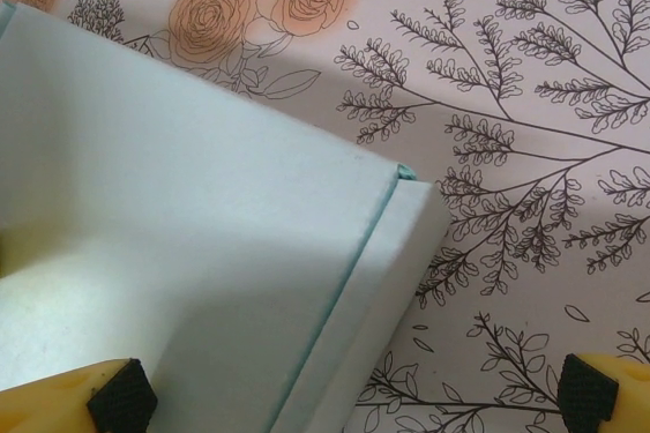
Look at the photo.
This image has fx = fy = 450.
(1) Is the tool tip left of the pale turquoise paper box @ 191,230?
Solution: No.
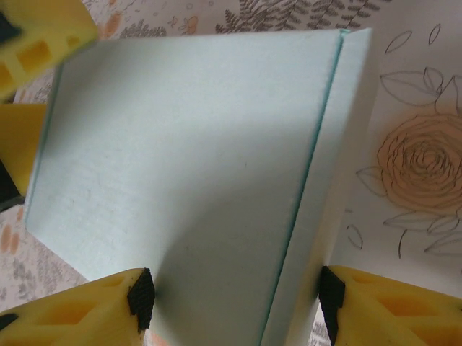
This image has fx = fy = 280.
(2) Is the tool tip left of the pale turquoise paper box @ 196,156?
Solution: No.
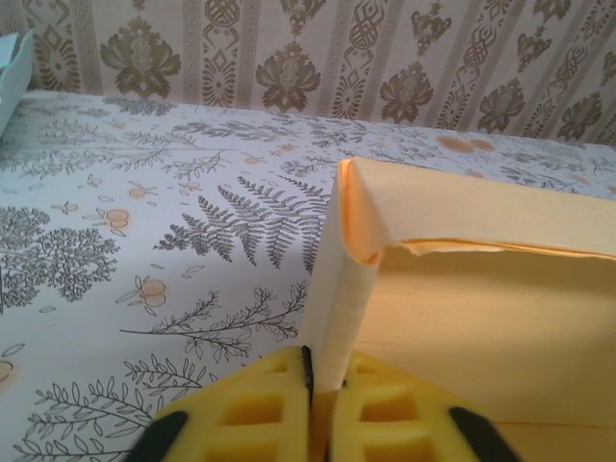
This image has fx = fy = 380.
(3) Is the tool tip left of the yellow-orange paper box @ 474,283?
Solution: Yes.
